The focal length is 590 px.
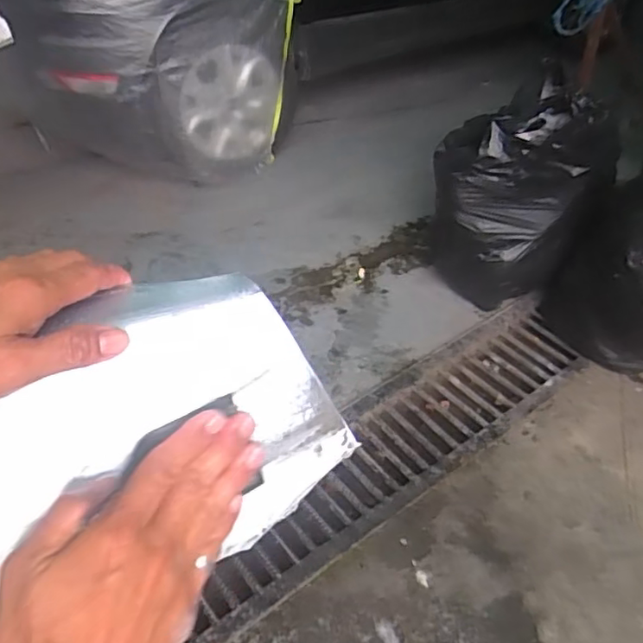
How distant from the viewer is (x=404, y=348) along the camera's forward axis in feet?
5.567

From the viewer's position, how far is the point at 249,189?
91.60 inches

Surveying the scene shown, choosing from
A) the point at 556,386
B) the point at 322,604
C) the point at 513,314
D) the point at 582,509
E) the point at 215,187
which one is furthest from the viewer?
the point at 215,187

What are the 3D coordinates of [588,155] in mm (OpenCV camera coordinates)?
(743, -462, 1640)

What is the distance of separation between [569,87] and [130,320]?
186.4cm

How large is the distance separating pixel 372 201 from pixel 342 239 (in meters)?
0.259

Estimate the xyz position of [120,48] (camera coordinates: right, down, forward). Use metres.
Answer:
(-0.686, -0.930, 2.014)

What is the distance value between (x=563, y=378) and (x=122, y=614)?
1.545m

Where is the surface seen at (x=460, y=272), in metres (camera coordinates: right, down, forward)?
(0.454, -0.160, 1.930)

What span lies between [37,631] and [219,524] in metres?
0.111

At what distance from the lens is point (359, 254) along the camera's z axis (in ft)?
6.770

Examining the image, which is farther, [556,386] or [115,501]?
[556,386]

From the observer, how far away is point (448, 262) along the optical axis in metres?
1.970

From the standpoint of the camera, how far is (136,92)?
6.846ft

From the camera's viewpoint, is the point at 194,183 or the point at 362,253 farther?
the point at 194,183

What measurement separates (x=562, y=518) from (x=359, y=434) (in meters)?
0.497

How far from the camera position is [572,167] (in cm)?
163.2

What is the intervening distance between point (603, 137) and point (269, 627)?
155.7cm

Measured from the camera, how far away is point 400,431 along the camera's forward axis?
1.504m

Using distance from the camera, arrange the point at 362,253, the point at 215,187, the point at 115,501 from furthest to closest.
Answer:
the point at 215,187 > the point at 362,253 > the point at 115,501

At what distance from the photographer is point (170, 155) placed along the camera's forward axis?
88.54 inches

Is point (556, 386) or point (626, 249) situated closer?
point (626, 249)

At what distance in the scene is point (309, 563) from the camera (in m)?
1.226
